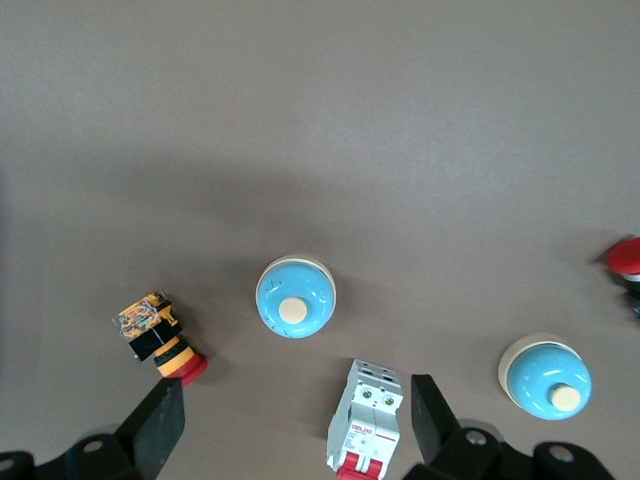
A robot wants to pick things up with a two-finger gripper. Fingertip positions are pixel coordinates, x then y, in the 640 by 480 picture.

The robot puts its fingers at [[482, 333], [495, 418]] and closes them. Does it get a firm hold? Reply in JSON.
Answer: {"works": false, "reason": "misses"}

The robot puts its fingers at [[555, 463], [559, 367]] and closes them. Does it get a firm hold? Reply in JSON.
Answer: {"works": false, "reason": "finger_hits_object"}

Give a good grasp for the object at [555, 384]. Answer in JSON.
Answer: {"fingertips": [[500, 405], [580, 339]]}

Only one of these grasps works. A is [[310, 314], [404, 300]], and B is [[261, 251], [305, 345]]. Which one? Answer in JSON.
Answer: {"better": "B", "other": "finger_hits_object"}

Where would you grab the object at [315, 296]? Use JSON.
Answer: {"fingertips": [[249, 278], [346, 308]]}

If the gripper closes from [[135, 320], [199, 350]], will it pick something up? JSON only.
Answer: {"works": false, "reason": "too_narrow"}

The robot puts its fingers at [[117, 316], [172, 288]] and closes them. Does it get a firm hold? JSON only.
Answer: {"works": true}

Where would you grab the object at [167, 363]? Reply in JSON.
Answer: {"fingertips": [[120, 351], [211, 320]]}

